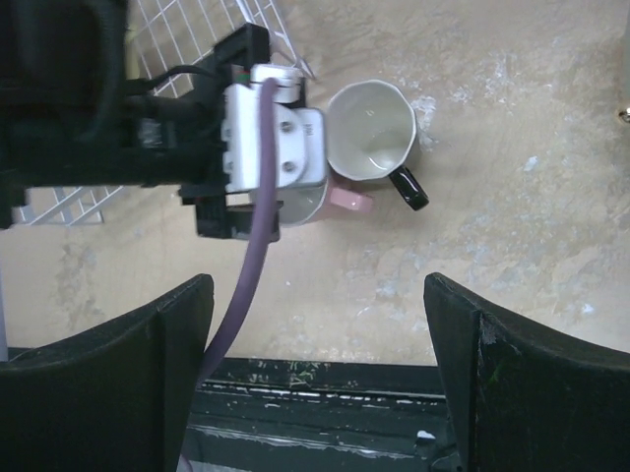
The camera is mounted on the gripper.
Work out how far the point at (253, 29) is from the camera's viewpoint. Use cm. Around 24 centimetres
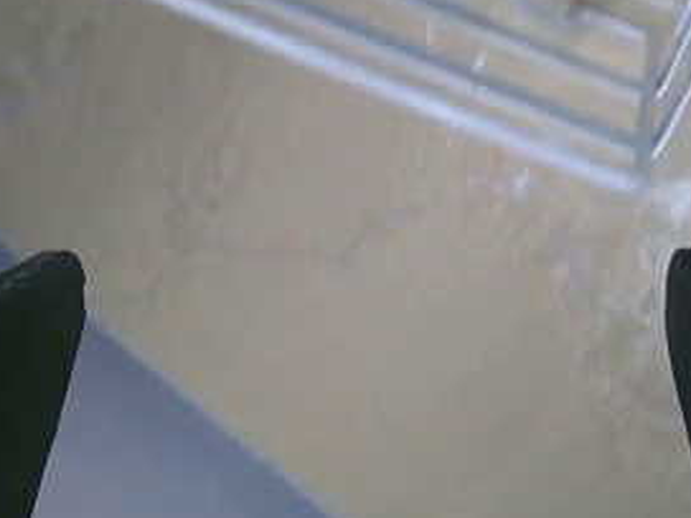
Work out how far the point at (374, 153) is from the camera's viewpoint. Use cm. Around 40 centimetres
